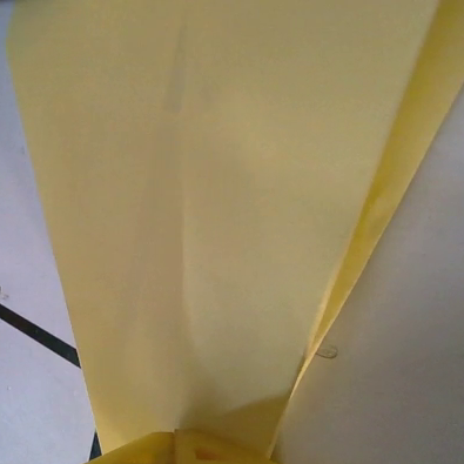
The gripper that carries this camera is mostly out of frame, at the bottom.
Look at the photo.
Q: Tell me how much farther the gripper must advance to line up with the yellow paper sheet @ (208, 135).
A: About 1.9 cm.
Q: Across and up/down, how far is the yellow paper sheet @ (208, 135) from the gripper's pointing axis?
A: Right: 0.6 cm, up: 5.9 cm.
